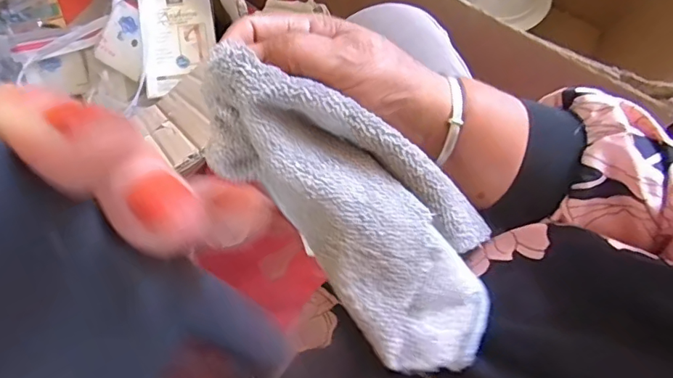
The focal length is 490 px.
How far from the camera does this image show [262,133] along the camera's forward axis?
0.236m

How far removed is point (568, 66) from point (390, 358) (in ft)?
1.384

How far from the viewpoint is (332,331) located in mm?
304

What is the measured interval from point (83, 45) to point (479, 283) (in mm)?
660

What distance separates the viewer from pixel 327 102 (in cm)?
24.2

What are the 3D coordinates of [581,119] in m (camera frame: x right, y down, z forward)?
(0.144, -0.043, 0.317)

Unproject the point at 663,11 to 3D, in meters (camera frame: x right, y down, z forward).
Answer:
(0.569, -0.317, 0.944)

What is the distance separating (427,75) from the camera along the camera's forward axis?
28.1 centimetres

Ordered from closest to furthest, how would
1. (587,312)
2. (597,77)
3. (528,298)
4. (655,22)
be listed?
(587,312), (528,298), (597,77), (655,22)

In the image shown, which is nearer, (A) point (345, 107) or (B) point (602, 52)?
(A) point (345, 107)

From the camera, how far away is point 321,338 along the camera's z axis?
30.2 cm

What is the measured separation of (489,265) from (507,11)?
790mm

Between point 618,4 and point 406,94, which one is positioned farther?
point 618,4

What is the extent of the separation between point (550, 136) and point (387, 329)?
15.4 cm

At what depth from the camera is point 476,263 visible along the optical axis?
0.295 m

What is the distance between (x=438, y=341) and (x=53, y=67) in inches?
27.27

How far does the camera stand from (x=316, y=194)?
0.796 ft

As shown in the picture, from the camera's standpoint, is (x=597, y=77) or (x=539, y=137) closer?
(x=539, y=137)

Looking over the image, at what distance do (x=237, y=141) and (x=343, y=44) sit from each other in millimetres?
75

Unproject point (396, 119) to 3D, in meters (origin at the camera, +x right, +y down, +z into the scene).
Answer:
(0.032, -0.039, 0.281)

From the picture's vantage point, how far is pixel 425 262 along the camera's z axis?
0.855 ft

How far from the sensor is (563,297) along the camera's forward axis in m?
0.239

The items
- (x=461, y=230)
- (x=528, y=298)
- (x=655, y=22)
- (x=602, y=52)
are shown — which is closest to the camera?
(x=528, y=298)
